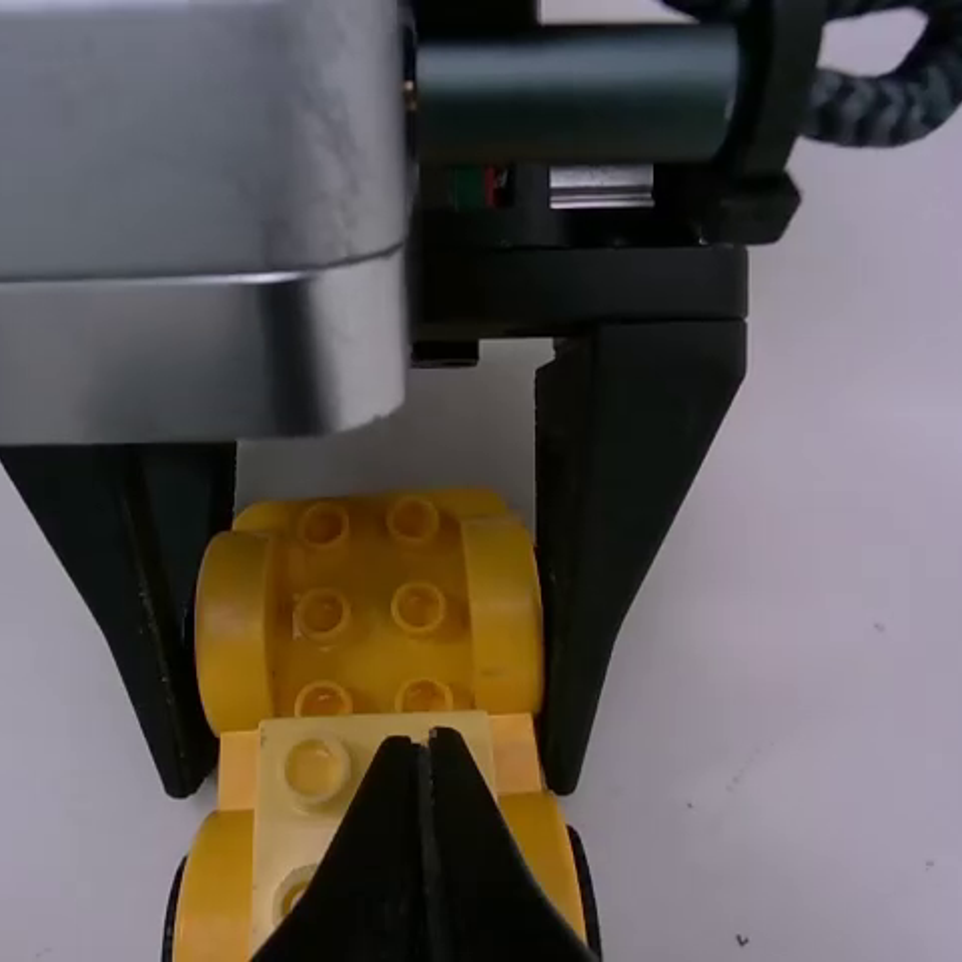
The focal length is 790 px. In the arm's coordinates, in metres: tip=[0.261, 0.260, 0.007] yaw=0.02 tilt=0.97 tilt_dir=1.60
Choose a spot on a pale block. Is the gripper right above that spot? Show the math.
Pale block: pixel (297, 828)
Spot straight below the gripper: (426, 825)
Error right in the picture ≈ -0.016 m
Error up in the picture ≈ -0.005 m
Picture right, in the arm's axes = (cos(yaw), sin(yaw)) = (cos(0.02), sin(0.02)) = (1.000, 0.020)
Picture up, in the arm's axes = (-sin(yaw), cos(yaw)) = (-0.020, 1.000)
Move = error right × picture right + error up × picture up = -0.016 × (1.000, 0.020) + (-0.005) × (-0.020, 1.000) = (-0.016, -0.005) m
New position = tip + move = (0.261, 0.260) + (-0.016, -0.005) = (0.245, 0.255) m
Length of the move = √((-0.016)² + (-0.005)²) = 0.017 m
Lined up (within 0.02 m)? 0.017 < 0.02, so yes
